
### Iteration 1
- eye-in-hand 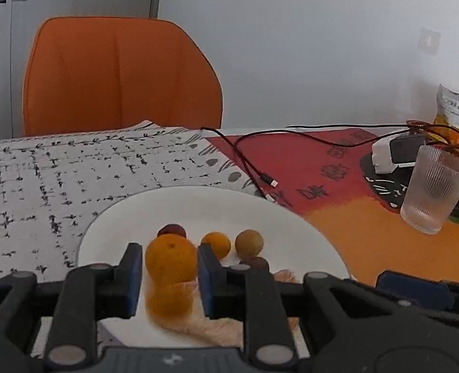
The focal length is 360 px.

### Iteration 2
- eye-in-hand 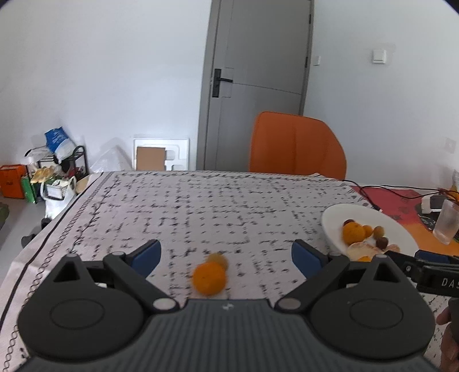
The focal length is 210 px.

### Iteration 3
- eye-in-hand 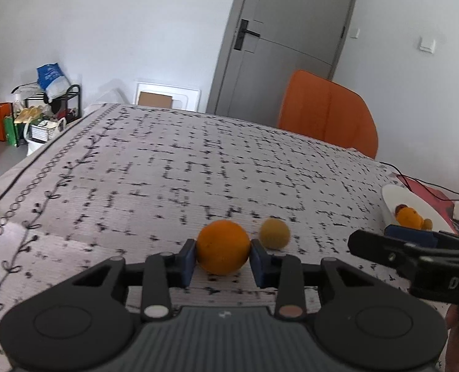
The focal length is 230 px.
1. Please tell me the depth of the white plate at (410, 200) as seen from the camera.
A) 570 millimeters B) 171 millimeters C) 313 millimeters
C) 313 millimeters
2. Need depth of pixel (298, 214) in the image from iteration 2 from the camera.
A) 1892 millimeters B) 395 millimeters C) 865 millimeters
B) 395 millimeters
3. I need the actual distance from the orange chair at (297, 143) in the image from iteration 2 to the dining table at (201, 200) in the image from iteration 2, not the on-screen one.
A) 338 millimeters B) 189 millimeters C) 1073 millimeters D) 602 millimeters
D) 602 millimeters
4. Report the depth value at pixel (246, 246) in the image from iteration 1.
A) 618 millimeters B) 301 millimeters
B) 301 millimeters
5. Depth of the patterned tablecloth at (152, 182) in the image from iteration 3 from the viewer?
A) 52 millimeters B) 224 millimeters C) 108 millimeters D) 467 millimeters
B) 224 millimeters
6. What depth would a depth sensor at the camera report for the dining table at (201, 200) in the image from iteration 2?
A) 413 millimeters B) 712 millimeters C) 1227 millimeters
A) 413 millimeters
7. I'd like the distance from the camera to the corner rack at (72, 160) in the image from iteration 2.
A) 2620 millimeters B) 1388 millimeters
B) 1388 millimeters
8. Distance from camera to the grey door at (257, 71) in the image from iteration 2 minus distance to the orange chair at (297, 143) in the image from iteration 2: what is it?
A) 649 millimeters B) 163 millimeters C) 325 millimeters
A) 649 millimeters
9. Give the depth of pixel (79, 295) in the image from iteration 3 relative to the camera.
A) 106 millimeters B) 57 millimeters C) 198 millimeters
B) 57 millimeters
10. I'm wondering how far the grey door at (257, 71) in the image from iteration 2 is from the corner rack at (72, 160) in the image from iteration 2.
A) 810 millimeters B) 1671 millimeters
B) 1671 millimeters
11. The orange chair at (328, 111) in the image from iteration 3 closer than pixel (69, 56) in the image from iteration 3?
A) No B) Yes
B) Yes
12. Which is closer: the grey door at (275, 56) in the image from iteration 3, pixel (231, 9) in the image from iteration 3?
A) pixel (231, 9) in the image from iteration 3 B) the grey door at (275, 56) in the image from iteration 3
A) pixel (231, 9) in the image from iteration 3
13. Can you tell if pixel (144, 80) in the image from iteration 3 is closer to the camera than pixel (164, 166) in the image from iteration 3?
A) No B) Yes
A) No
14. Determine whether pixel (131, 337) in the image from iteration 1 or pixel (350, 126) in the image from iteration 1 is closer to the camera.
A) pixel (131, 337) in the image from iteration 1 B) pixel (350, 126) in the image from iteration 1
A) pixel (131, 337) in the image from iteration 1
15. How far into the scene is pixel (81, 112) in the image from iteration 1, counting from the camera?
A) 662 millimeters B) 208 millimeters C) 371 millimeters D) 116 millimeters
A) 662 millimeters
